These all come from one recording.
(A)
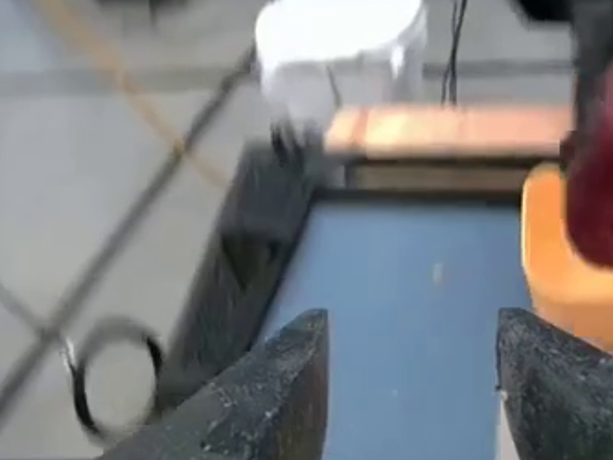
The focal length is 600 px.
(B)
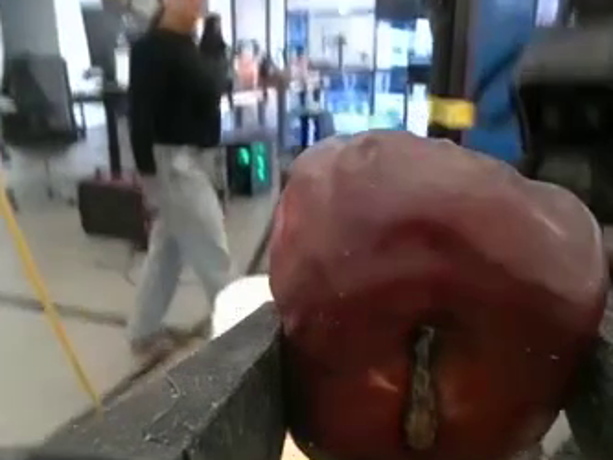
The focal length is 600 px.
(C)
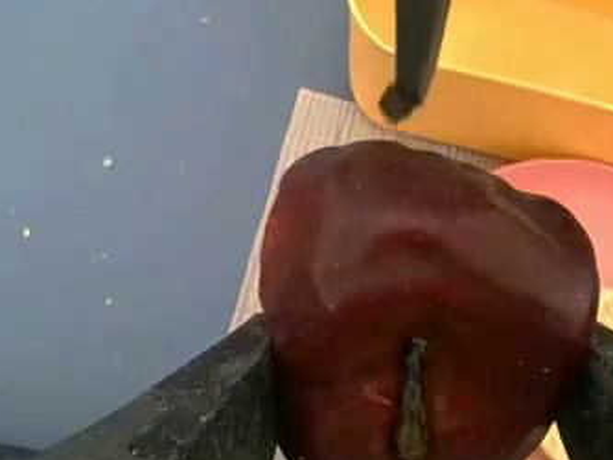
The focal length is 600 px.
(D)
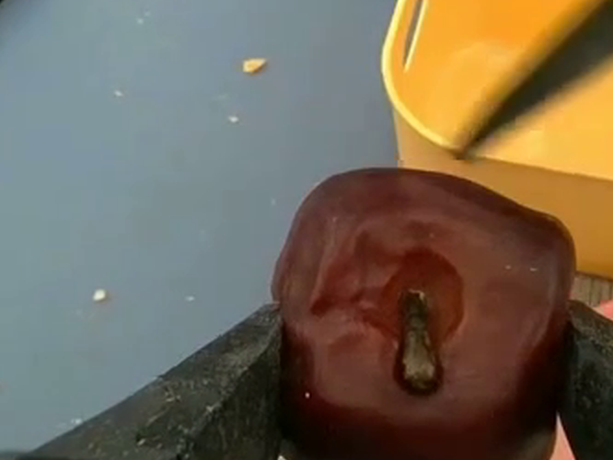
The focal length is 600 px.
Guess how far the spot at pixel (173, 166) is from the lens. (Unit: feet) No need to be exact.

1 foot

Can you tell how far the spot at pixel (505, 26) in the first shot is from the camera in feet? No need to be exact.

8 feet

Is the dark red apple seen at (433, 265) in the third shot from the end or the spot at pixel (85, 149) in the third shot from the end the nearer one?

The dark red apple seen at (433, 265) in the third shot from the end

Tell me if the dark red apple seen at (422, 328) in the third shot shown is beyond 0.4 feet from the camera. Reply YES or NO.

NO

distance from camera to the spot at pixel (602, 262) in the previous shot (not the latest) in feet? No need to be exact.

1 foot

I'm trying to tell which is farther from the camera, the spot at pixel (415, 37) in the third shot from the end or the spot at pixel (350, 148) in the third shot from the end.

The spot at pixel (415, 37) in the third shot from the end

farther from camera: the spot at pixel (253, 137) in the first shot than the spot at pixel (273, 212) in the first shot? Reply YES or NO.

YES

